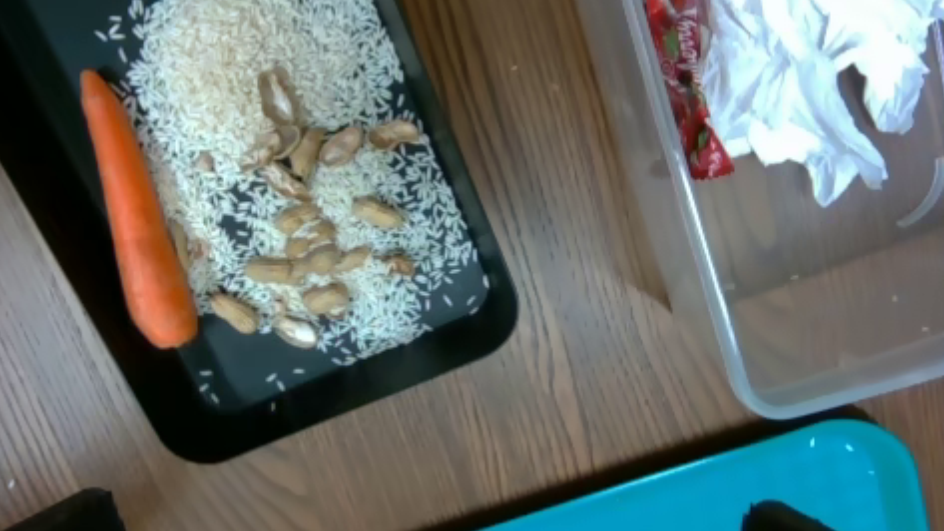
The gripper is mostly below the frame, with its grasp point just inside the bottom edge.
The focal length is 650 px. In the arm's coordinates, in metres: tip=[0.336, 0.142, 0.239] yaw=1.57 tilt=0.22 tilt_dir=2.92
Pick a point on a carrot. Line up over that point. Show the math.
Carrot: at (154, 278)
Going straight down, the gripper lands at: (409, 251)
Gap right in the image ≈ -0.122 m
Gap up in the image ≈ -0.010 m
Image right, in the arm's axes = (cos(yaw), sin(yaw)) = (cos(1.57), sin(1.57)) = (0.001, 1.000)
Image up, in the arm's axes = (-sin(yaw), cos(yaw)) = (-1.000, 0.001)
Move = gap right · image right + gap up · image up = -0.122 · (0.001, 1.000) + (-0.010) · (-1.000, 0.001) = (0.010, -0.122) m
Goal = tip + move = (0.336, 0.142) + (0.010, -0.122) = (0.346, 0.020) m
Length of the move = √(0.010² + (-0.122)²) = 0.122 m
Lined up to begin with (within 0.02 m)? 0.122 ≥ 0.02, so no
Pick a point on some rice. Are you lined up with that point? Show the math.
Rice: at (264, 4)
Going straight down, the gripper lands at: (409, 251)
Gap right in the image ≈ -0.068 m
Gap up in the image ≈ 0.115 m
Image right, in the arm's axes = (cos(yaw), sin(yaw)) = (cos(1.57), sin(1.57)) = (0.001, 1.000)
Image up, in the arm's axes = (-sin(yaw), cos(yaw)) = (-1.000, 0.001)
Move = gap right · image right + gap up · image up = -0.068 · (0.001, 1.000) + 0.115 · (-1.000, 0.001) = (-0.115, -0.068) m
Goal = tip + move = (0.336, 0.142) + (-0.115, -0.068) = (0.221, 0.074) m
Length of the move = √((-0.115)² + (-0.068)²) = 0.134 m
Lined up (within 0.02 m)? 0.134 ≥ 0.02, so no
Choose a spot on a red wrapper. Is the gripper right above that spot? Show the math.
Red wrapper: at (681, 4)
Going straight down, the gripper lands at: (409, 251)
Gap right in the image ≈ 0.112 m
Gap up in the image ≈ 0.112 m
Image right, in the arm's axes = (cos(yaw), sin(yaw)) = (cos(1.57), sin(1.57)) = (0.001, 1.000)
Image up, in the arm's axes = (-sin(yaw), cos(yaw)) = (-1.000, 0.001)
Move = gap right · image right + gap up · image up = 0.112 · (0.001, 1.000) + 0.112 · (-1.000, 0.001) = (-0.112, 0.112) m
Goal = tip + move = (0.336, 0.142) + (-0.112, 0.112) = (0.224, 0.254) m
Length of the move = √((-0.112)² + 0.112²) = 0.158 m
Lined up (within 0.02 m)? 0.158 ≥ 0.02, so no
